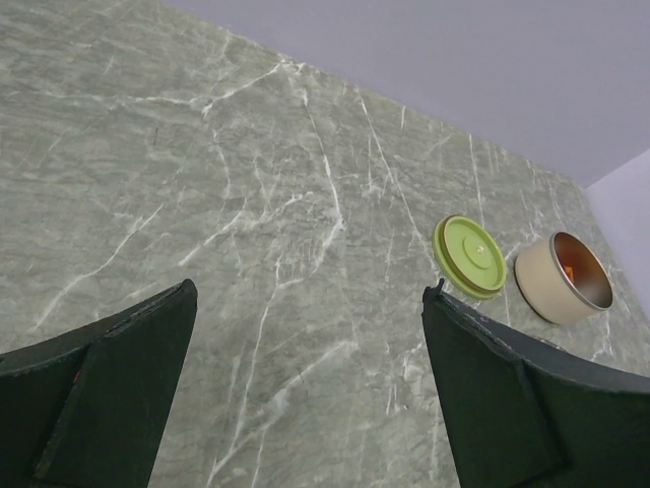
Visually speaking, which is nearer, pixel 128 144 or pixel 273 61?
pixel 128 144

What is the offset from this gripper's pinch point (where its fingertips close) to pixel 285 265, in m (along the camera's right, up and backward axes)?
(-0.028, 0.000, -0.214)

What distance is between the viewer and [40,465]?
7.2cm

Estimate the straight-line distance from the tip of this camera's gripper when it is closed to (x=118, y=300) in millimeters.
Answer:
190

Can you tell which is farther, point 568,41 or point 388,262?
point 568,41

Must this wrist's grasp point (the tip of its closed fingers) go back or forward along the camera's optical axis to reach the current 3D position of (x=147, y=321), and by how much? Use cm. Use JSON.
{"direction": "back", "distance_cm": 3.8}

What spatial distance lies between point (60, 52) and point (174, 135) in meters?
0.122

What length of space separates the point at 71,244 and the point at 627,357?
2.380ft

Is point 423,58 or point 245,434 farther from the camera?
point 423,58

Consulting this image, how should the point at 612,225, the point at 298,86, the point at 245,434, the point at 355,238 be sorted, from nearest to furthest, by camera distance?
the point at 245,434, the point at 355,238, the point at 298,86, the point at 612,225

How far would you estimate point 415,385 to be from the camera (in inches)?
14.57

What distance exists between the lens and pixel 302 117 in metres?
0.482

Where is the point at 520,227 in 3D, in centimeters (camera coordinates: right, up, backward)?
(31.0, 3.0, -62.2)

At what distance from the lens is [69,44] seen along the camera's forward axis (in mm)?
364

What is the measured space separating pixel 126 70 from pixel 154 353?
36.3 cm

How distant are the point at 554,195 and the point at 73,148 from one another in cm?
77.3

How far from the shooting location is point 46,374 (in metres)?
0.071

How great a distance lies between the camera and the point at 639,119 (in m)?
0.713

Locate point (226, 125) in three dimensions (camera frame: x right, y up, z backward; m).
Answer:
(-0.100, 0.126, -0.413)

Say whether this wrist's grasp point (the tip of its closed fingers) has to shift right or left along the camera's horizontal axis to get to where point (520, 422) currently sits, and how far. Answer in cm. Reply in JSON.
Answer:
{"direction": "right", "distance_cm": 4.4}

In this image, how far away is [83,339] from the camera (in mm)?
91

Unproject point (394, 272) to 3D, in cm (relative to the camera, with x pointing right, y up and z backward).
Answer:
(7.7, -2.8, -43.0)

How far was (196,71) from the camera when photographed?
1.411 ft

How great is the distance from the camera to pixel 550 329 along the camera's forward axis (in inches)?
20.64

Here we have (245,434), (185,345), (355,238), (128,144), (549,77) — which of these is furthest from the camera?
(549,77)

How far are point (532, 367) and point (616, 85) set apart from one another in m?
0.776

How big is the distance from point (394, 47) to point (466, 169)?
21.4 centimetres
